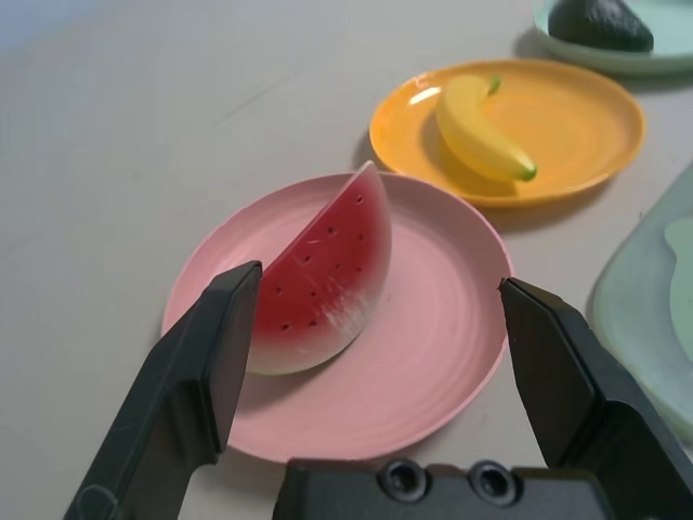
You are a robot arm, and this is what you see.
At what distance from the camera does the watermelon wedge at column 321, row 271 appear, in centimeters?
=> 19.5 centimeters
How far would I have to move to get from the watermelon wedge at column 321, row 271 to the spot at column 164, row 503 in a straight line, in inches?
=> 5.0 inches
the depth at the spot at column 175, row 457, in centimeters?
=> 7.9 centimeters
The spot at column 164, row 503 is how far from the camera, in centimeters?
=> 7.4 centimeters
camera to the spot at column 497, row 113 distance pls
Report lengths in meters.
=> 0.331 meters
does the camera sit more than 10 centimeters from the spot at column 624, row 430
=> No
